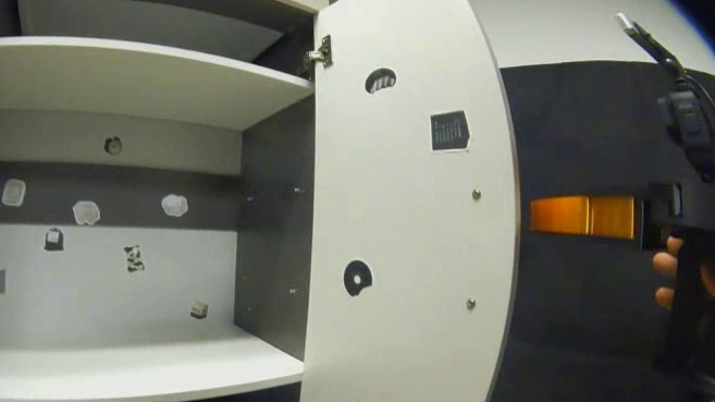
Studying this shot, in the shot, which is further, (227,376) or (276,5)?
(276,5)

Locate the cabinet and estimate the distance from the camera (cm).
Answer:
(131, 373), 28.4 cm

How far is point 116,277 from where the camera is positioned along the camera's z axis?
456mm

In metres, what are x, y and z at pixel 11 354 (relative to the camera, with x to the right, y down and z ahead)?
(-0.423, 0.206, 0.228)

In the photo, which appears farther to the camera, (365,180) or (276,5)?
(276,5)

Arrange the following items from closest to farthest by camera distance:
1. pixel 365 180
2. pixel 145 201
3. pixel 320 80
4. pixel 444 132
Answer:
pixel 444 132 → pixel 365 180 → pixel 320 80 → pixel 145 201

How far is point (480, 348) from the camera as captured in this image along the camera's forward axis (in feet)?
0.770

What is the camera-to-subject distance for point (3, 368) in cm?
18.6

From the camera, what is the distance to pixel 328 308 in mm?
369

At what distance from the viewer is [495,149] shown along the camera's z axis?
266 mm

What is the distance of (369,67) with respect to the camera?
15.24 inches

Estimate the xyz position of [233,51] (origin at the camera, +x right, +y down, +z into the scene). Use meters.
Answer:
(-0.218, -0.349, 0.609)

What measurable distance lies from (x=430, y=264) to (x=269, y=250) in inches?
12.07

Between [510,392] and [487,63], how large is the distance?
98.2 cm

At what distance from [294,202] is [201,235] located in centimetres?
21.8

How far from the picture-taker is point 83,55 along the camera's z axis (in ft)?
0.941

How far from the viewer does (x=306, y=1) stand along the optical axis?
0.465 metres

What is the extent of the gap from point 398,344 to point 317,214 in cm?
20.0
